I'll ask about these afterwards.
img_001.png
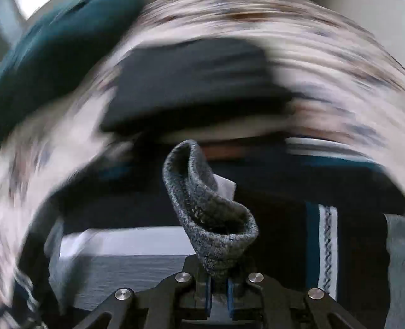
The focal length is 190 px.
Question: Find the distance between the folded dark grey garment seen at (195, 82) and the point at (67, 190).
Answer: ~24.6 cm

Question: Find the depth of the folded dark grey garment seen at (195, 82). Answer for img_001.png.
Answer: ~26.5 cm

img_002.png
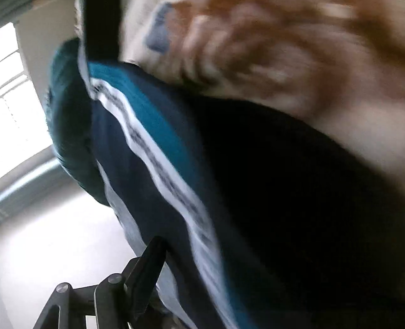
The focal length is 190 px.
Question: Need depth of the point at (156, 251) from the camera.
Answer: ~10.7 cm

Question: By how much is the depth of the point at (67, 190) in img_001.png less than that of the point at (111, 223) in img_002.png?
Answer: 153.4 cm

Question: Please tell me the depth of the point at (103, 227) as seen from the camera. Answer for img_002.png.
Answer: ~172.6 cm

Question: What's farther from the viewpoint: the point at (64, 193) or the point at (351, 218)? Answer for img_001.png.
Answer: the point at (64, 193)

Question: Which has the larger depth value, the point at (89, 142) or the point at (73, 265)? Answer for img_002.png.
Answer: the point at (73, 265)

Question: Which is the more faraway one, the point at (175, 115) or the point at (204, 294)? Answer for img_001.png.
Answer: the point at (175, 115)

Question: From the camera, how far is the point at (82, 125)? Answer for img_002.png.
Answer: ~51.4 cm

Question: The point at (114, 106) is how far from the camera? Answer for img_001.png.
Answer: ~27.5 cm

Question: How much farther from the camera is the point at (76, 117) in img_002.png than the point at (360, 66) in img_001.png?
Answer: 19.5 cm

